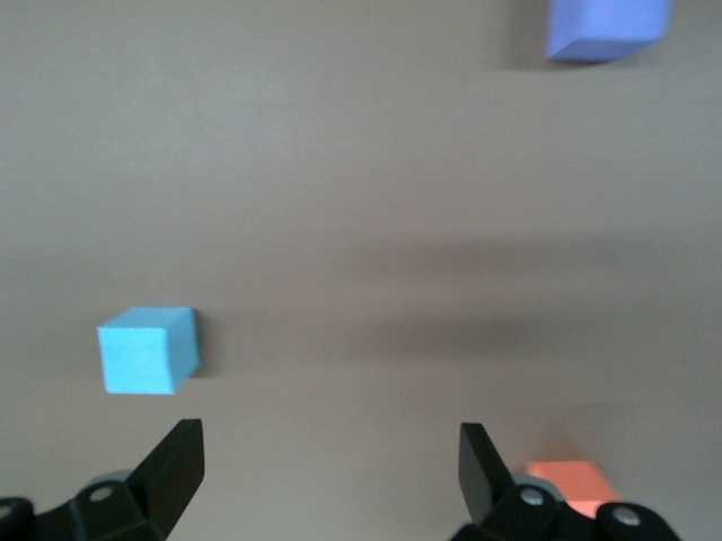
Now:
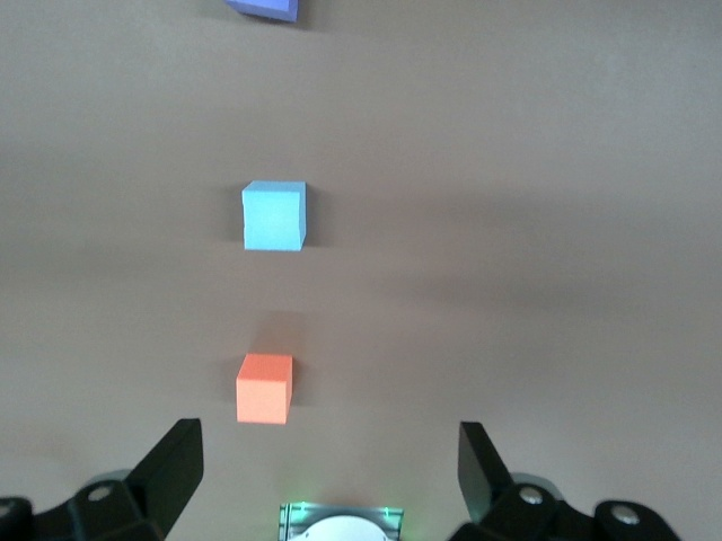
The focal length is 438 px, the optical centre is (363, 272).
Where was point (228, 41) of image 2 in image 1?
[537, 87]
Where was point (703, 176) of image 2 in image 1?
out of view
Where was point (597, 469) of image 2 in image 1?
out of view
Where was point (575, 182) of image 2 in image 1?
out of view
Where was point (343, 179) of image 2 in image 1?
[669, 231]
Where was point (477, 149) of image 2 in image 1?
out of view
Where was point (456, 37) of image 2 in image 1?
out of view
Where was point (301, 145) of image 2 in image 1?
[619, 197]
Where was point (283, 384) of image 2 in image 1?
hidden
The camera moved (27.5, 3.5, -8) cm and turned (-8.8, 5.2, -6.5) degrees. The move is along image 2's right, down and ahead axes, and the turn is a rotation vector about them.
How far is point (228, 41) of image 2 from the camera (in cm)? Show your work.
Same point in image 1: (537, 87)
Lens distortion: small
With the camera's turn undone = (537, 87) rotated by (8.8, -5.2, 6.5) degrees = (528, 30)
Shift in x = 528 − 228 = 300 px
Pixels from centre = 528 − 363 = 165 px
Depth = (focal length × move right − pixels from centre × move ahead) / shift = (438 × 27.5 − 165 × (-8)) / 300 = (12045 − (-1320)) / 300 = 13365 / 300 = 44.5 cm
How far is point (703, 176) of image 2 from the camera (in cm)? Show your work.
Same point in image 1: out of view, so can't triangulate
Depth by eye ≈ 50.8 cm
